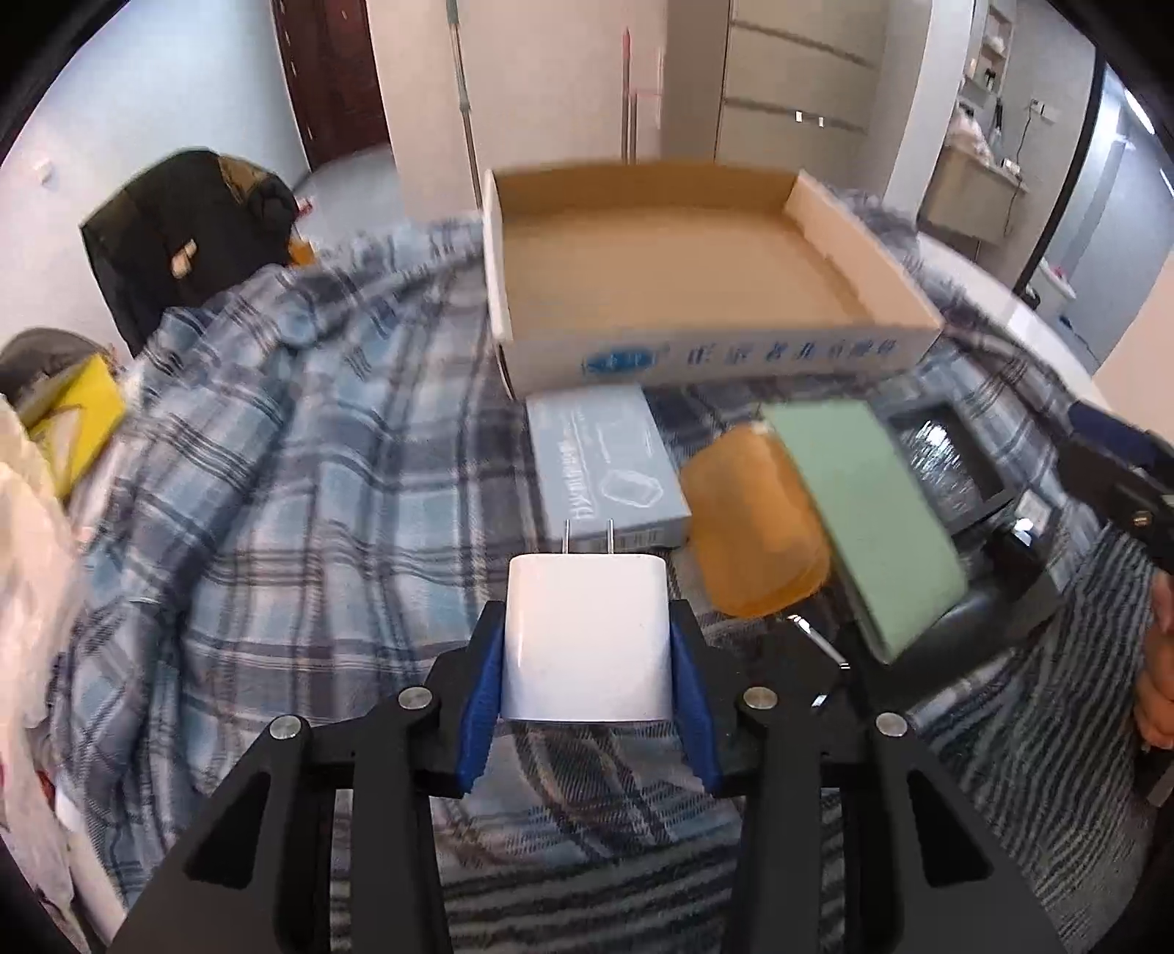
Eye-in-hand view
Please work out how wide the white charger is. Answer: 1.6 inches
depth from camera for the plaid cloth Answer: 5.9 inches
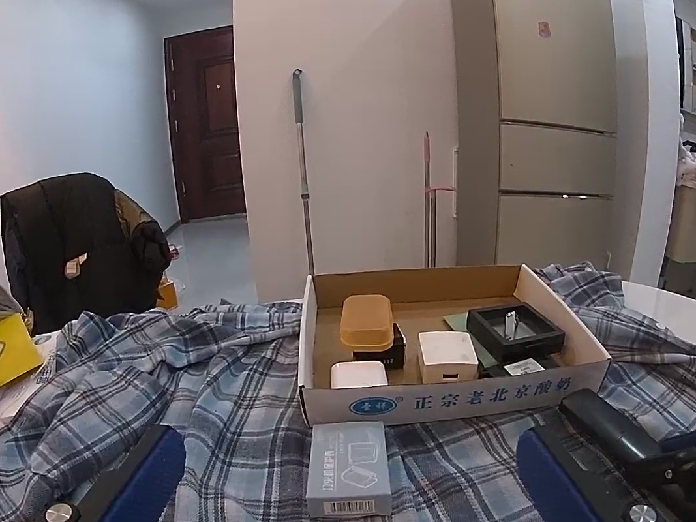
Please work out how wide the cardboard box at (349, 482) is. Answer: 1.8 inches
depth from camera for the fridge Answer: 40.4 inches
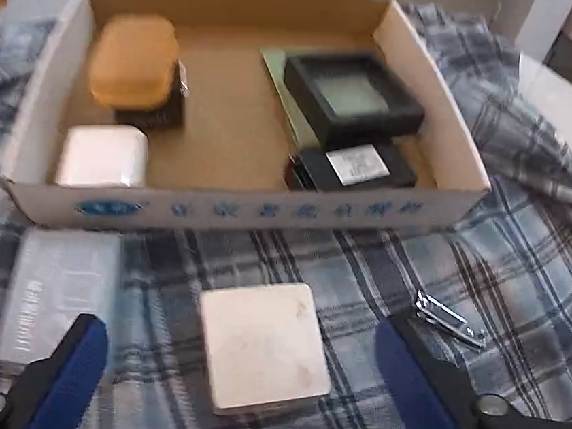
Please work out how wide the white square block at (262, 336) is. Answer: 1.8 inches
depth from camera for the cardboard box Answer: 8.9 inches
